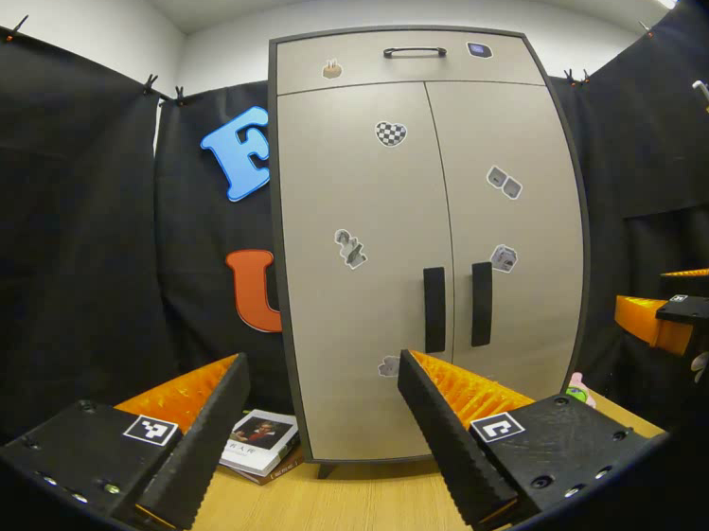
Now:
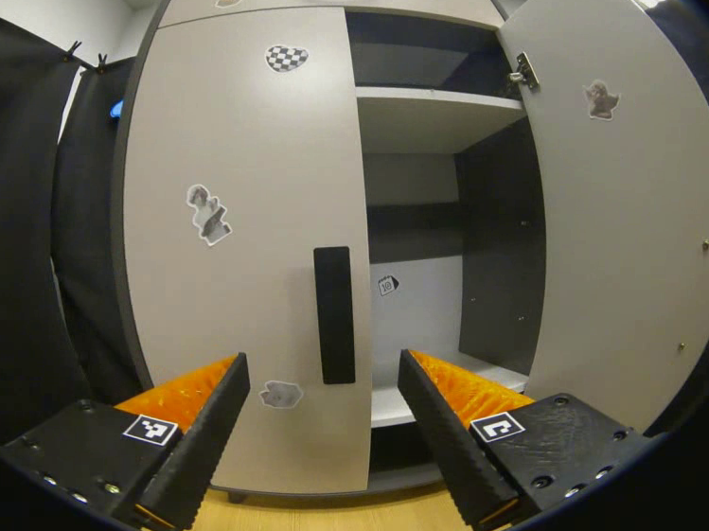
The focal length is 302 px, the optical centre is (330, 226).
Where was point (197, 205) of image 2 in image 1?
[342, 243]
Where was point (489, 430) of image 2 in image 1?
on the gripper
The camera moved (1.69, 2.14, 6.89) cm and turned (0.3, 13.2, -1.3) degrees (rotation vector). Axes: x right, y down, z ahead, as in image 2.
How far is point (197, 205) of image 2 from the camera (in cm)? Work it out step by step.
Same point in image 1: (342, 243)
Lens distortion: too large to triangulate
Estimated depth ≈ 11.0 cm
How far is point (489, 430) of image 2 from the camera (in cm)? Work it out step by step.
Same point in image 1: it moves with the camera, so can't triangulate
Estimated depth ≈ 5.7 cm
